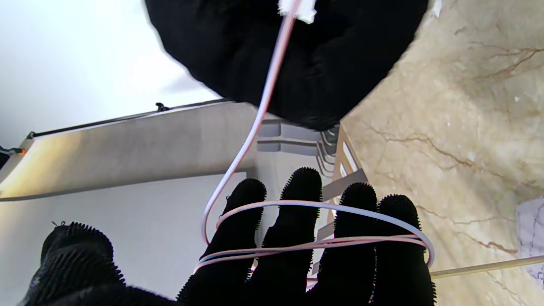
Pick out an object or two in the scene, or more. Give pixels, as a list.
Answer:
- cable (269, 77)

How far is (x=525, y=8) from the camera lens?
0.722ft

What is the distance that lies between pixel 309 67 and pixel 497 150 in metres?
0.273

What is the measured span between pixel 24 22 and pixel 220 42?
189.2 cm

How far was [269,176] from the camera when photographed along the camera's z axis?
0.780 metres

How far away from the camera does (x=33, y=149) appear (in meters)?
0.976

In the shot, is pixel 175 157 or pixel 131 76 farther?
pixel 131 76

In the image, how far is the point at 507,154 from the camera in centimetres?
25.4

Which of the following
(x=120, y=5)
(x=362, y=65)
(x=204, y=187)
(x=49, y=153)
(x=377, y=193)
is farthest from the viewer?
(x=120, y=5)

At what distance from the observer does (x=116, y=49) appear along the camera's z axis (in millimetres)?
1480

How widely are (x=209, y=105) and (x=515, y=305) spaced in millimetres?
943

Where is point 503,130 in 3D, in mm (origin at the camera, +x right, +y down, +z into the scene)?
(211, -20, 256)

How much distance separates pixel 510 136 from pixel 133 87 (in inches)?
69.69

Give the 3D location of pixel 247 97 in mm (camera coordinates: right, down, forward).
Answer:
(-9, -19, 96)

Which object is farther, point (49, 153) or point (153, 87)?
point (153, 87)

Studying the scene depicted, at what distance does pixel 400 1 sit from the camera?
0.078 meters

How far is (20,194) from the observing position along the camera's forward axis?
805 millimetres

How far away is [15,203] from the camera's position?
30.73 inches
